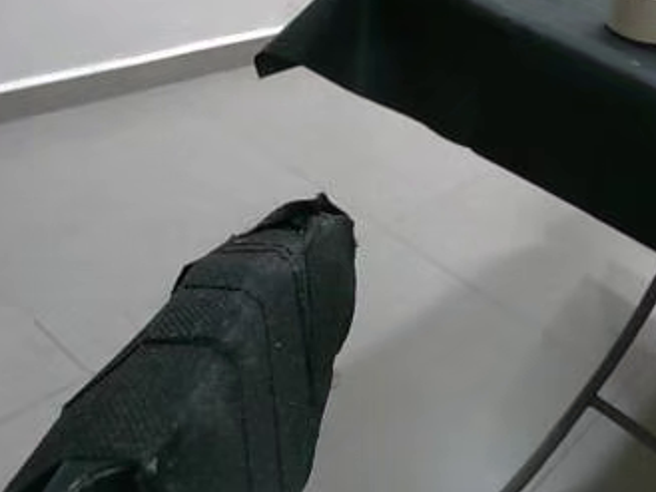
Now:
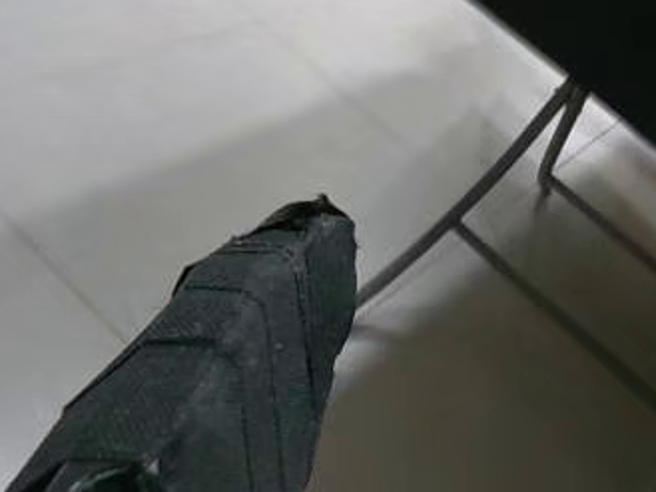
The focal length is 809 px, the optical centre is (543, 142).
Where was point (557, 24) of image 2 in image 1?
[651, 214]
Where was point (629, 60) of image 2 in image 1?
out of view
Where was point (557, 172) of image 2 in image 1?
out of view
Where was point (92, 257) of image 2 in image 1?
hidden
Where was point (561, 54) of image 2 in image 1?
out of view
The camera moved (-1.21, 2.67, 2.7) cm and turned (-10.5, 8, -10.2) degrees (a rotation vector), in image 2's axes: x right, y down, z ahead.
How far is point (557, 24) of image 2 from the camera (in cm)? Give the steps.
In image 1: (651, 214)
Lens distortion: small
With the camera's turn undone = (651, 214) rotated by (10.5, -8, 10.2) degrees = (536, 74)
Shift in y = 74 − 24 = 50 px
Pixels from centre = 74 − 142 = -68 px
Depth = (focal length × move down − pixels from centre × move ahead) / shift = (809 × 2.67 − (-68) × 2.7) / 50 = (2160.03 − (-183.6)) / 50 = 2343.63 / 50 = 46.9 cm
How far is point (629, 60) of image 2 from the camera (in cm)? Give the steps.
In image 1: out of view, so can't triangulate
Estimated depth ≈ 46.2 cm
